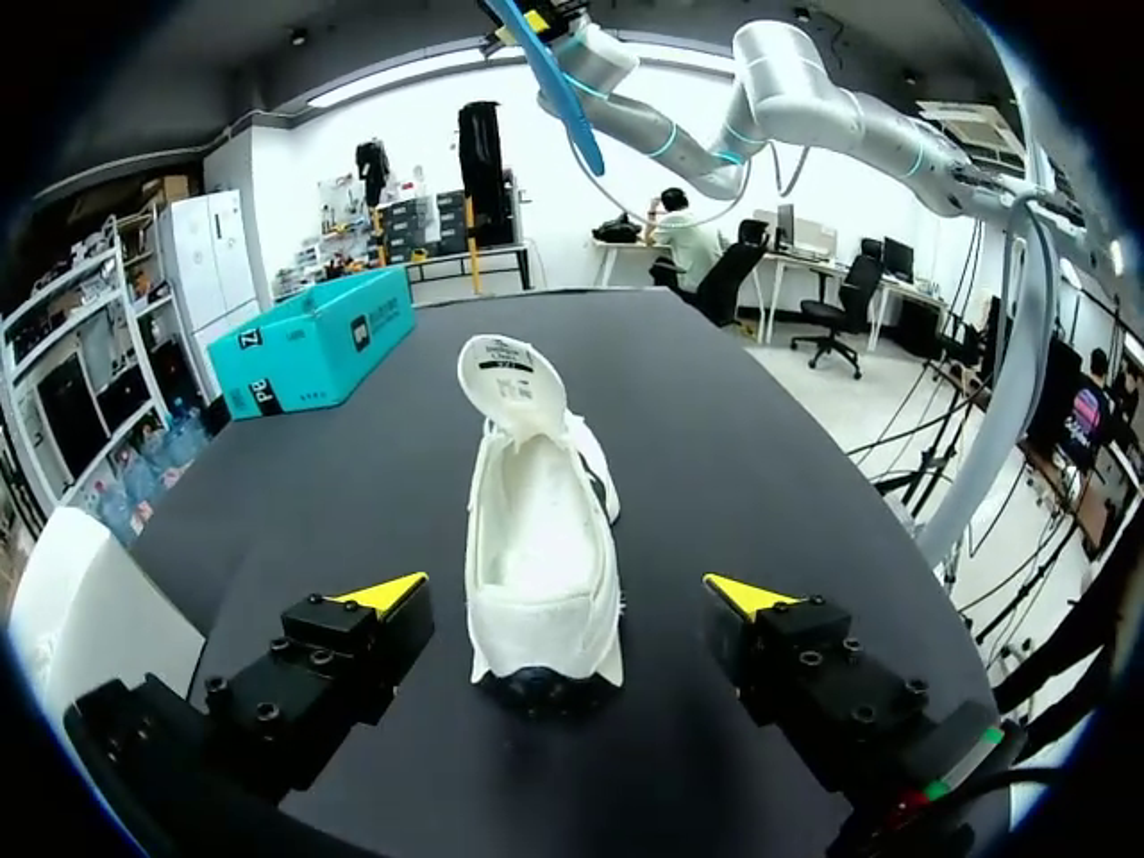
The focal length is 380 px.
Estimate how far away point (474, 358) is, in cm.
21.8
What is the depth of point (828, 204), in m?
2.563
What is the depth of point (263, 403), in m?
0.495
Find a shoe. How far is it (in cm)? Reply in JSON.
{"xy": [538, 451], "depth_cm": 22.1}
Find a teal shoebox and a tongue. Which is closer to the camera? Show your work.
Teal shoebox: pixel (299, 358), depth ~ 46.1 cm
Tongue: pixel (506, 376), depth ~ 22.0 cm
Comparison: 22.0 < 46.1
Closer: tongue
